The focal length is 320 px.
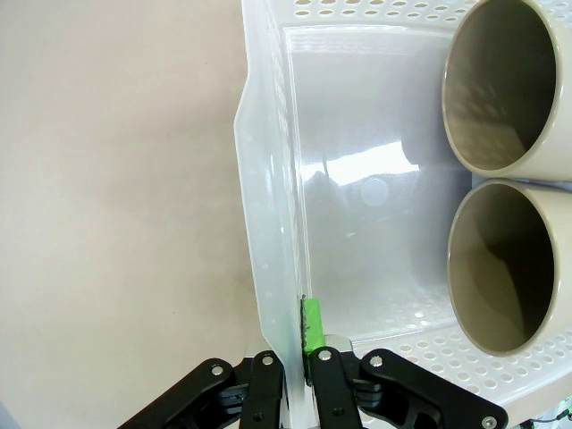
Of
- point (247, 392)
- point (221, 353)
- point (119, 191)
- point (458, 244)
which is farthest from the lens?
point (221, 353)

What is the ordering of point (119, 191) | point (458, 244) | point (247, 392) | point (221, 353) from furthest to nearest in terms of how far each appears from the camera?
point (221, 353)
point (119, 191)
point (458, 244)
point (247, 392)

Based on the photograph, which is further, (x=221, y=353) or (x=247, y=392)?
(x=221, y=353)

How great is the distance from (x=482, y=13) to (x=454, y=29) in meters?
0.04

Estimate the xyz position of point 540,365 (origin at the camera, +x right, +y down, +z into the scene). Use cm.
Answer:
(15.3, 8.8, 13.6)

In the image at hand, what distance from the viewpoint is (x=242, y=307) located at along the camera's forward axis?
7.71 inches

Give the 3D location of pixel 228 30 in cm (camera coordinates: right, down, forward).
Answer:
(-3.1, -10.3, 15.4)

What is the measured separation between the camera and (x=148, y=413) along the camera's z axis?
0.08m

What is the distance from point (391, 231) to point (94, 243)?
187mm

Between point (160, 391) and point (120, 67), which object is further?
point (160, 391)

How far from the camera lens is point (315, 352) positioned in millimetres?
107

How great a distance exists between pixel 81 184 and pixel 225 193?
96 millimetres

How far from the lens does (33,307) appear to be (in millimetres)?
202

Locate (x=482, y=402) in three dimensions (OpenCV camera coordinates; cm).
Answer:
(5.6, 5.3, 7.0)

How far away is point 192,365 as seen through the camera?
0.687ft

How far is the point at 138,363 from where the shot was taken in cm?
21.2

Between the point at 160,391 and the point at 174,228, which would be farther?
the point at 160,391

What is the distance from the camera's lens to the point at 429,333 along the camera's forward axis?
7.54 inches

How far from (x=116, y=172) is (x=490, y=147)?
210mm

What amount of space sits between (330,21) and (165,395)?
0.590 feet

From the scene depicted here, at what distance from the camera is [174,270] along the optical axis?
190 millimetres

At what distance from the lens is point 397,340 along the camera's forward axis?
0.19 meters

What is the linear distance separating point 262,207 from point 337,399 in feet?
0.20
